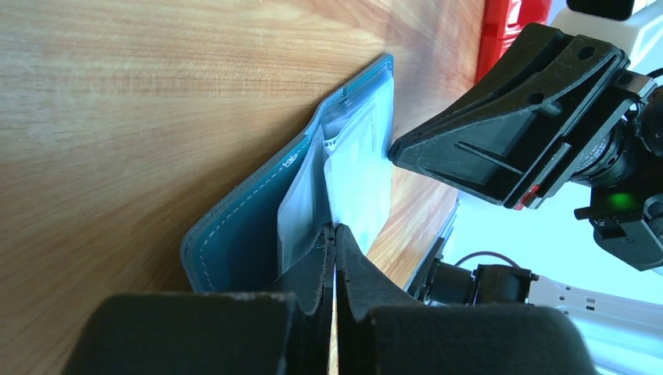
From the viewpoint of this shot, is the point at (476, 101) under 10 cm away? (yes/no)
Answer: no
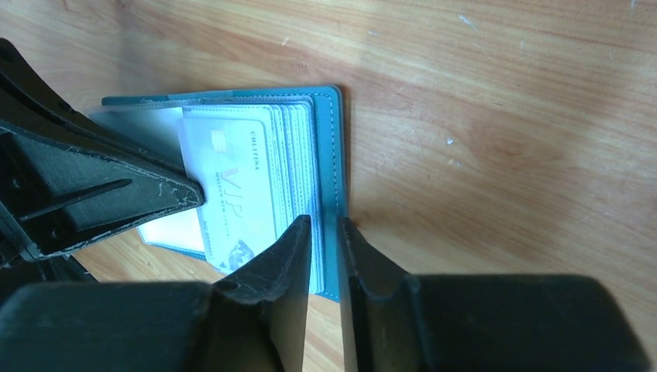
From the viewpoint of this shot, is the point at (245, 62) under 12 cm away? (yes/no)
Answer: no
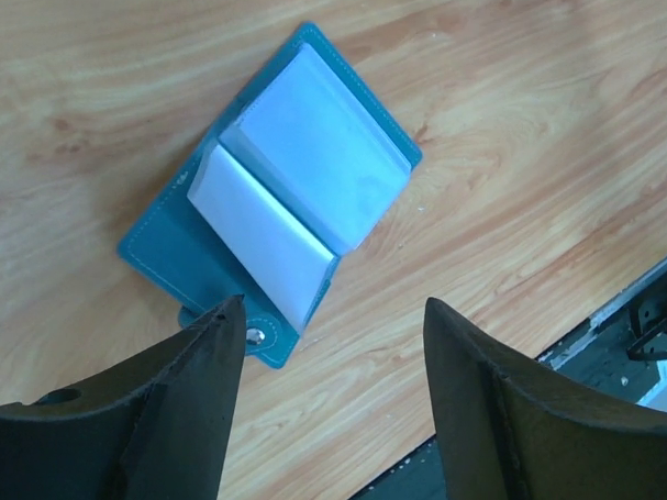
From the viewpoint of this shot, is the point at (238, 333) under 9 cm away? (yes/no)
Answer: no
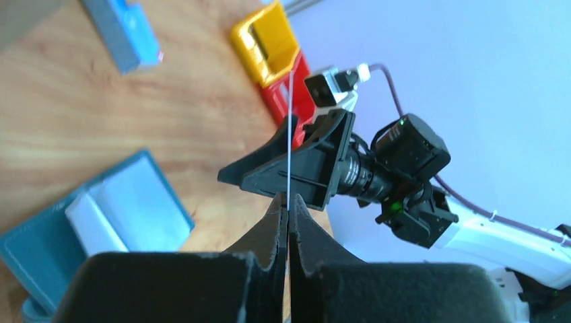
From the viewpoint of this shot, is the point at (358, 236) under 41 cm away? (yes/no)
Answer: no
